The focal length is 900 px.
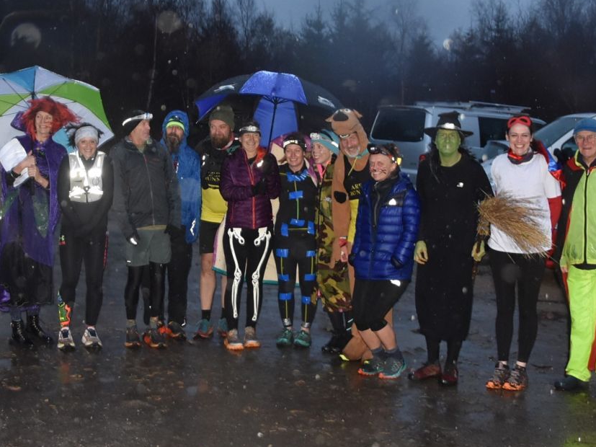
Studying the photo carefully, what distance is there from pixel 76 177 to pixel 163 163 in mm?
785

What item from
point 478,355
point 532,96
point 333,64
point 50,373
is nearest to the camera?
point 50,373

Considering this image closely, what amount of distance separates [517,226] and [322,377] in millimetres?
1857

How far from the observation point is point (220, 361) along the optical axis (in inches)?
286

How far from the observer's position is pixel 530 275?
22.3ft

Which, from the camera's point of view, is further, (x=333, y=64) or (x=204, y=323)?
(x=333, y=64)

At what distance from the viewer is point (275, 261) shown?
7940 millimetres

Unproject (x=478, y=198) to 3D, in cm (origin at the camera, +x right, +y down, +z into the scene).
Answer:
(135, -19, 684)

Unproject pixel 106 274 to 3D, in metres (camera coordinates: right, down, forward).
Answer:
(-2.34, 0.62, 10.94)

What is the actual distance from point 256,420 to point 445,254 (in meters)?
2.01

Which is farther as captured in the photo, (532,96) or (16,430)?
(532,96)

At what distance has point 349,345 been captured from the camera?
7.46 metres

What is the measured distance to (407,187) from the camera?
22.5 ft

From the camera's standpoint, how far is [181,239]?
7.83 meters

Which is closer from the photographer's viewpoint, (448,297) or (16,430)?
(16,430)

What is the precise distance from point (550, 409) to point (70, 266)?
153 inches

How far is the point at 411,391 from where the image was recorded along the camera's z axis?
6.70 m

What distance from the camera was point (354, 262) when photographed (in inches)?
276

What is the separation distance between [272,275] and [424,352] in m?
1.49

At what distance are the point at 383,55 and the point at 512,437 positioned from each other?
56683 mm

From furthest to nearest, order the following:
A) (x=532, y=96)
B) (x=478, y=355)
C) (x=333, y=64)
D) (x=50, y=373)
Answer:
(x=333, y=64) > (x=532, y=96) > (x=478, y=355) > (x=50, y=373)

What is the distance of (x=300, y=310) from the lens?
29.1ft

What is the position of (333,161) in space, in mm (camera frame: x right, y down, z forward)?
(301, -533, 7747)
